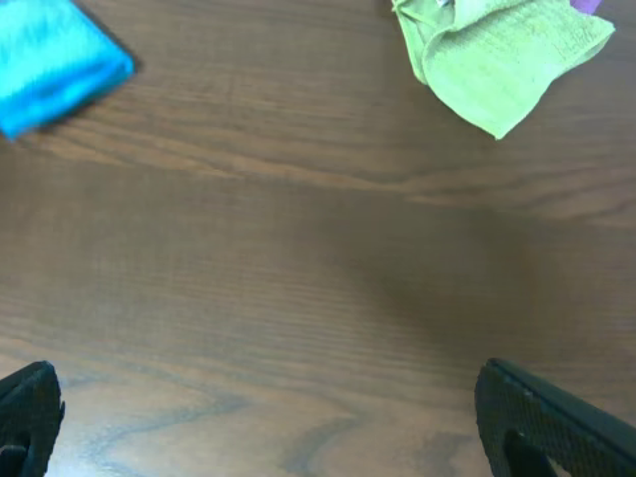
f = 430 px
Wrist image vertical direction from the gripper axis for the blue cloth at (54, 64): up
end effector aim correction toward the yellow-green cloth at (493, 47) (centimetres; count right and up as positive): [+20.4, +6.7]
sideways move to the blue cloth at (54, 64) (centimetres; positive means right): -17.8
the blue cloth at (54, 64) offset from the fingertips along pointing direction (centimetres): 31.9
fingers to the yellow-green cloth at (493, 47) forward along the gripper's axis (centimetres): 34.3
